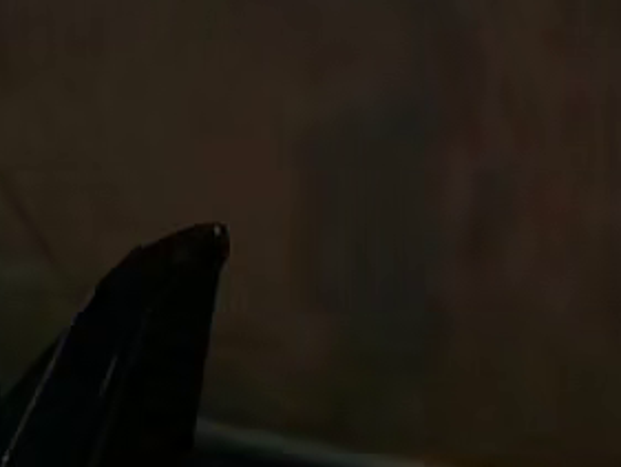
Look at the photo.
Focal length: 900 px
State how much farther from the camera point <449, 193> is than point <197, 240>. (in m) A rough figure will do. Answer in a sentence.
Along the depth axis, point <449, 193> lies beyond point <197, 240> by 0.36 meters.
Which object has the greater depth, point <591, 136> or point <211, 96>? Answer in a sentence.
Of point <591, 136> and point <211, 96>, the more remote from the camera is point <211, 96>.
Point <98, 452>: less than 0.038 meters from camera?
no
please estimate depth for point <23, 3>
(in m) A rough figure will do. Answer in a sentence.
Measured from the camera, point <23, 3> is 0.45 meters away.
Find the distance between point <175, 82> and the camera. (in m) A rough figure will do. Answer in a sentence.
Along the camera's viewing axis, point <175, 82> is 0.47 meters out.
